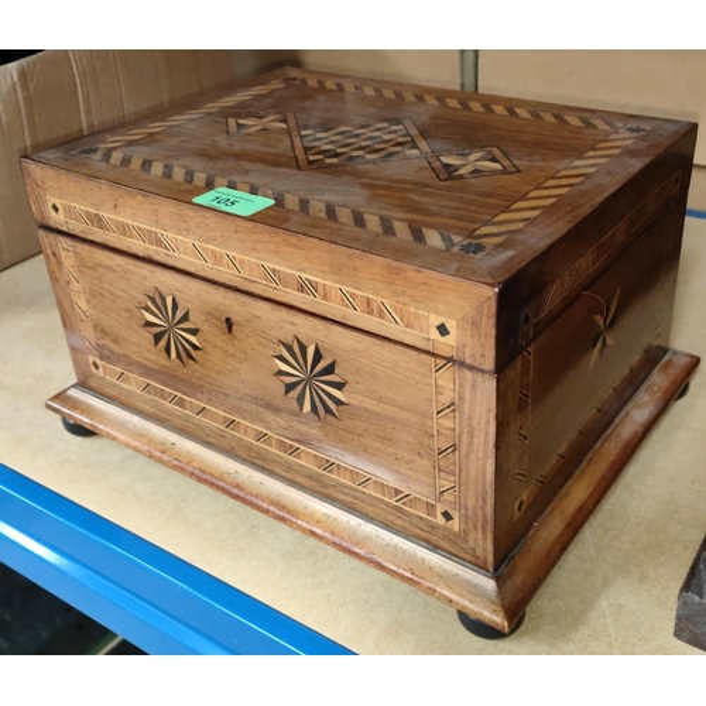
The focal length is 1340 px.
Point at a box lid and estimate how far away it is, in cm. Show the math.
Location: (398, 182)
Endpoints: (26, 165), (681, 188)
Apparent span = √((681 - 26)² + (188 - 165)²) = 655 px
Physical span ≈ 32.0 cm
Distance from the camera = focal length · physical span / apparent span = 1340 · 32.0 / 655 = 65.5 cm
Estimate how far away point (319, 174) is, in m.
0.65
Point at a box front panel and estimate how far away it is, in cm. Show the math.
Location: (273, 389)
Endpoints: (48, 257), (455, 477)
Apparent span = √((455 - 48)² + (477 - 257)²) = 463 px
Physical span ≈ 22.3 cm
Distance from the camera = focal length · physical span / apparent span = 1340 · 22.3 / 463 = 64.5 cm
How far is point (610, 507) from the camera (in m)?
0.69
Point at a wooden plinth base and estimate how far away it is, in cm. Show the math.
Location: (386, 542)
Endpoints: (52, 407), (589, 509)
Apparent span = √((589 - 52)² + (509 - 407)²) = 547 px
Physical span ≈ 26.8 cm
Distance from the camera = focal length · physical span / apparent span = 1340 · 26.8 / 547 = 65.7 cm
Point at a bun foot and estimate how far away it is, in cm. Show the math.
Location: (486, 629)
Endpoints: (461, 623), (517, 630)
Apparent span = √((517 - 461)² + (630 - 623)²) = 56 px
Physical span ≈ 2.6 cm
Distance from the camera = focal length · physical span / apparent span = 1340 · 2.6 / 56 = 62.2 cm
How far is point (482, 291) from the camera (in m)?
0.55
